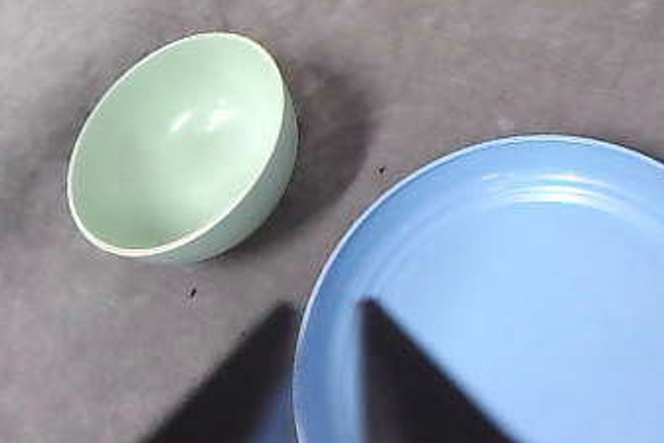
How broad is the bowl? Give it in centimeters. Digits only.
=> 13.4
